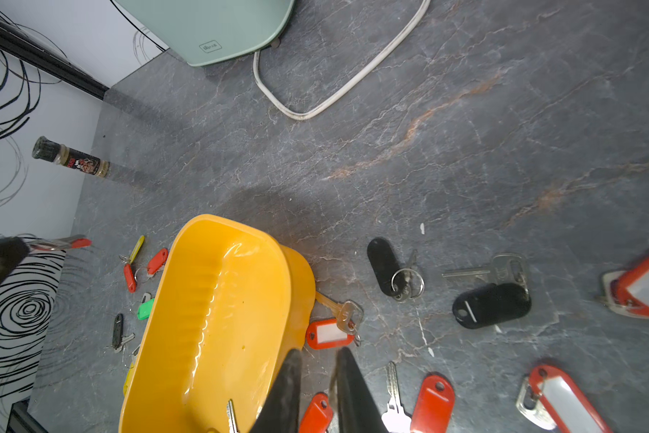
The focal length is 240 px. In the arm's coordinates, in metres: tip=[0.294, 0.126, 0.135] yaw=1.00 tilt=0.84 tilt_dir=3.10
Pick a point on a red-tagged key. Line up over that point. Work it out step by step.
Red-tagged key: pixel (435, 399)
Spot straight below the gripper: (395, 313)
Offset right in the picture: about 0.025 m
Offset up in the picture: about -0.054 m
Picture right, in the arm's axes = (cos(yaw), sin(yaw)) = (cos(1.00), sin(1.00)) = (0.540, 0.841)
Picture up, in the arm's axes = (-sin(yaw), cos(yaw)) = (-0.841, 0.540)
Move = offset right * picture right + offset up * picture up = 0.025 * (0.540, 0.841) + (-0.054) * (-0.841, 0.540) = (0.059, -0.008) m
Target = tip + move = (0.294, 0.126) + (0.059, -0.008) = (0.353, 0.118) m
Length of the move = sqrt(0.059^2 + (-0.008)^2) = 0.060 m
Lined up to begin with (within 0.02 m)? 0.060 >= 0.02, so no
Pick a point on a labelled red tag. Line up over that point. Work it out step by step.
Labelled red tag: pixel (324, 334)
Spot straight below the gripper: (395, 313)
Offset right in the picture: about -0.066 m
Offset up in the picture: about -0.022 m
Picture right, in the arm's axes = (cos(yaw), sin(yaw)) = (cos(1.00), sin(1.00)) = (0.540, 0.841)
Picture up, in the arm's axes = (-sin(yaw), cos(yaw)) = (-0.841, 0.540)
Move = offset right * picture right + offset up * picture up = -0.066 * (0.540, 0.841) + (-0.022) * (-0.841, 0.540) = (-0.017, -0.067) m
Target = tip + move = (0.294, 0.126) + (-0.017, -0.067) = (0.277, 0.059) m
Length of the move = sqrt((-0.017)^2 + (-0.067)^2) = 0.069 m
Lined up to begin with (within 0.02 m)? 0.069 >= 0.02, so no
